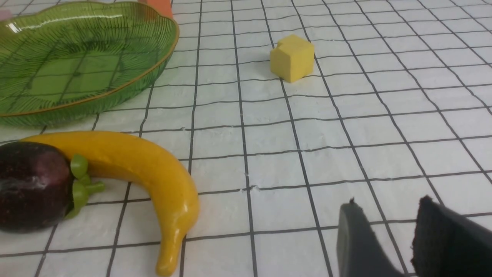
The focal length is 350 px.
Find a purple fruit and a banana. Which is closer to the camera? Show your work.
Purple fruit: pixel (36, 177), depth ~ 23.0 cm
Banana: pixel (125, 158), depth ~ 26.3 cm
Depths: 23.0 < 26.3
Answer: purple fruit
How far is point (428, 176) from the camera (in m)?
0.284
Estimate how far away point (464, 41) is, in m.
0.440
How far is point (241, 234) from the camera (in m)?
0.249
